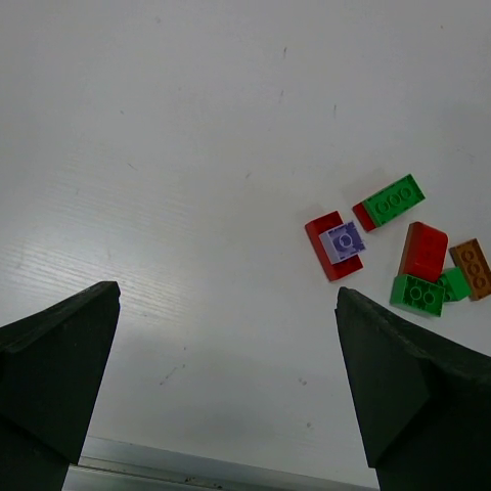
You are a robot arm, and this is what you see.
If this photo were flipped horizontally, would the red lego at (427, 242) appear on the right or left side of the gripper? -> left
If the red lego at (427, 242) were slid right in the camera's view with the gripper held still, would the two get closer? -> no
